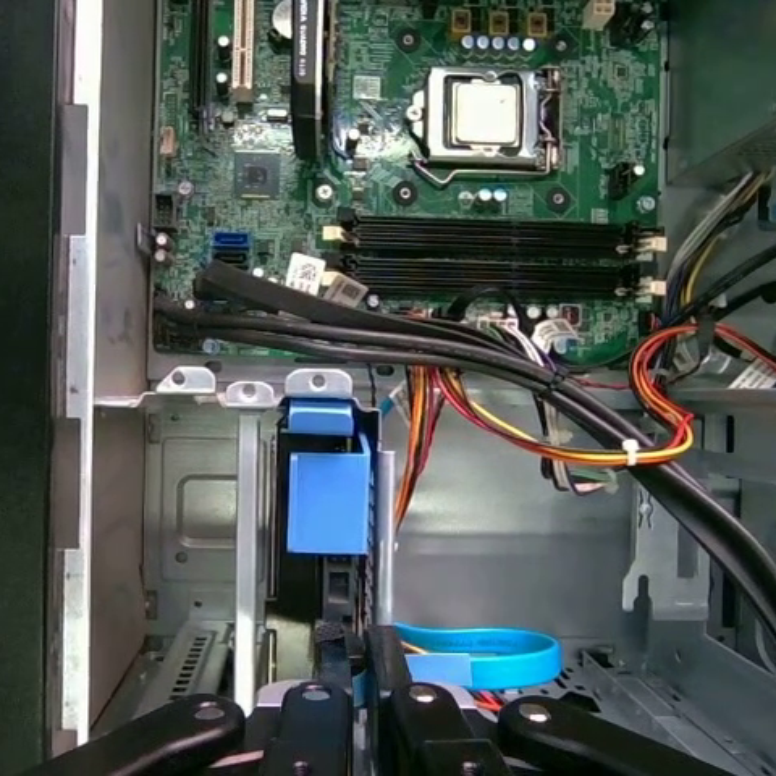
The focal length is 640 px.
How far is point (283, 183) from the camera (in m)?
0.305
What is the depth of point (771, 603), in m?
0.200
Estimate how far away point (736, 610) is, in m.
0.312
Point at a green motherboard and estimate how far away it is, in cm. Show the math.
Location: (230, 173)
Edge pixels: (157, 150), (657, 150)
Size in the image = 657 - 157 = 500 px
Real size ≈ 24.3 cm
Depth = focal length · real size / size in the image = 640 · 24.3 / 500 = 31.1 cm
